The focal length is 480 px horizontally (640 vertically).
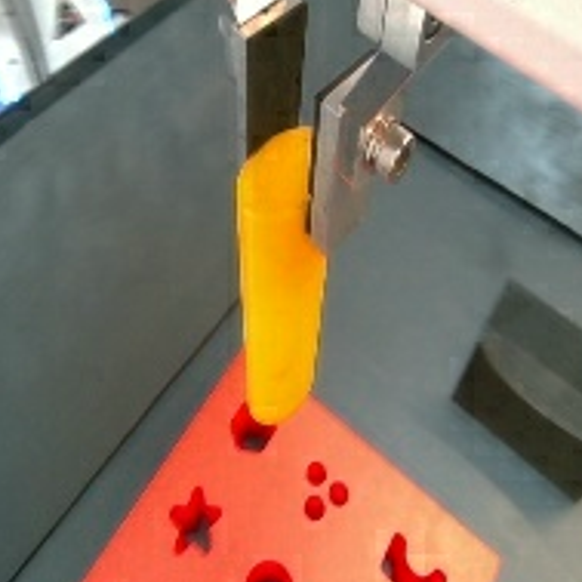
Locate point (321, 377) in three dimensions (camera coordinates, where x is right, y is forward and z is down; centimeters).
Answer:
(2.9, 46.5, 6.2)

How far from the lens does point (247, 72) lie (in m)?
0.12

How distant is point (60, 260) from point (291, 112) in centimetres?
31.4

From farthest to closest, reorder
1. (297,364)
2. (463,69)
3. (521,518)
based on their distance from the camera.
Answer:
(463,69)
(521,518)
(297,364)

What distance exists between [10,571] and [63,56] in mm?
410

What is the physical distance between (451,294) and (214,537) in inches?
12.24

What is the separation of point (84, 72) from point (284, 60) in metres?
0.34

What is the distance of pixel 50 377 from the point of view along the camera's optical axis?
0.39 meters

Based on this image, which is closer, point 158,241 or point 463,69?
point 158,241

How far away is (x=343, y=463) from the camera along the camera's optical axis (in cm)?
37.4

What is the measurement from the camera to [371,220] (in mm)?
560

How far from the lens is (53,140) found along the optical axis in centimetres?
38.5

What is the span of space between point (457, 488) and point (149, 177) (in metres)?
0.34

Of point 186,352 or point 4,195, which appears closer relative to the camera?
point 4,195

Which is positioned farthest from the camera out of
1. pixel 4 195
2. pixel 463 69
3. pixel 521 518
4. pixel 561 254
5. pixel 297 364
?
pixel 463 69

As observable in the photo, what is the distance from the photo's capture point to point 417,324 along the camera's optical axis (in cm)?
49.7

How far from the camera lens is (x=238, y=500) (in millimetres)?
358

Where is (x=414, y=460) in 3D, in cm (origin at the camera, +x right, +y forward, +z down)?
(10.8, 43.0, 11.2)

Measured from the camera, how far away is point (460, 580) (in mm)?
339

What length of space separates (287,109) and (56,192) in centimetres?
31.3

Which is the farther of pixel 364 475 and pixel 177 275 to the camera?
pixel 177 275

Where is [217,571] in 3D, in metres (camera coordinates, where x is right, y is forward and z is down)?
(-0.052, 0.335, 0.147)

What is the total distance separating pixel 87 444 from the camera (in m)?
0.40
